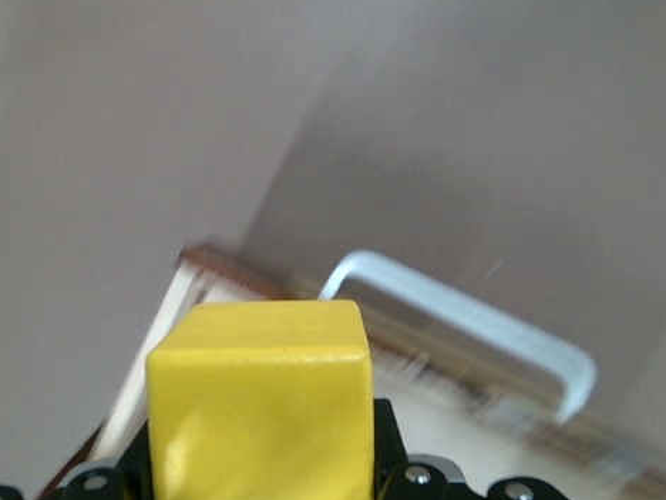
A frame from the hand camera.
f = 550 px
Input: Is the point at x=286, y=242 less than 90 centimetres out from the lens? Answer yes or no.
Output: yes
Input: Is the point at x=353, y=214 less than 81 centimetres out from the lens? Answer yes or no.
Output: yes
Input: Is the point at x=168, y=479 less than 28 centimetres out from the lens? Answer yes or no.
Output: yes
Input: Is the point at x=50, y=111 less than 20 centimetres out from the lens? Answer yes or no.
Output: no
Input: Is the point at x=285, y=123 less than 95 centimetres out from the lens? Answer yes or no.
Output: yes
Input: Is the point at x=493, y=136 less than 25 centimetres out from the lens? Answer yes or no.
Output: no
